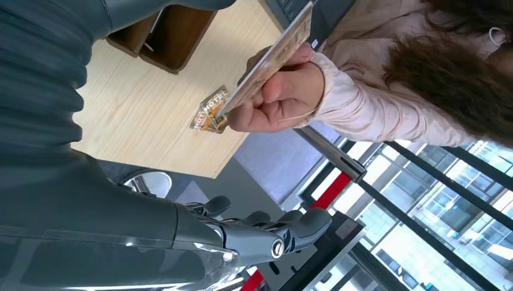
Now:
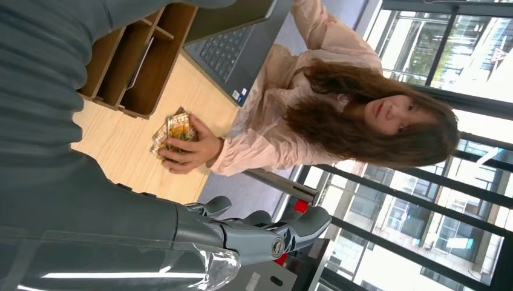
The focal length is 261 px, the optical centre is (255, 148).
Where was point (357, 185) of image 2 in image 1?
[408, 161]
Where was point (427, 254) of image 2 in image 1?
[459, 248]
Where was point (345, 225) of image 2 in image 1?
[379, 198]
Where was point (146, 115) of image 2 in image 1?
[173, 70]
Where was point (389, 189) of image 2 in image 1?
[441, 175]
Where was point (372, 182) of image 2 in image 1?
[426, 163]
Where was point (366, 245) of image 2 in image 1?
[398, 221]
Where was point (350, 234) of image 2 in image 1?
[382, 206]
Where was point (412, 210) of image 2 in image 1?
[461, 201]
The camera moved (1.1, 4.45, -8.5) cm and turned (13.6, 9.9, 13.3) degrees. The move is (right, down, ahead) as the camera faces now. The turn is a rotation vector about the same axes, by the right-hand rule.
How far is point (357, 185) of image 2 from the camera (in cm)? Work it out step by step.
In image 1: (408, 161)
Lens distortion: small
Without the rotation = (408, 161) rotated by (-13.6, -9.9, -13.3) degrees = (361, 192)
Parallax in y = 192 - 185 = 7 px, too small to triangulate
Estimated depth ≈ 312.1 cm
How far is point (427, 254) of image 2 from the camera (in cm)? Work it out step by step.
In image 1: (459, 248)
Lens distortion: small
Without the rotation = (459, 248) rotated by (-13.6, -9.9, -13.3) degrees = (433, 263)
Parallax in y = 263 - 254 = 9 px, too small to triangulate
Estimated depth ≈ 257.3 cm
